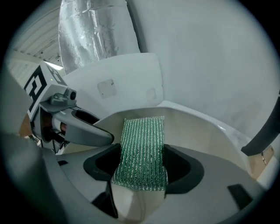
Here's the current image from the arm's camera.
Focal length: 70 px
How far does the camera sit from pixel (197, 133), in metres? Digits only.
0.119
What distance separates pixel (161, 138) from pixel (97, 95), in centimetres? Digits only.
22.2
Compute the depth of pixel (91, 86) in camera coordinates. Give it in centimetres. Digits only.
17.5
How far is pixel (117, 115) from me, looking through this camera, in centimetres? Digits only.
14.0
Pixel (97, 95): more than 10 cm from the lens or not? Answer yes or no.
yes
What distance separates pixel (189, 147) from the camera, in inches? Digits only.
4.9
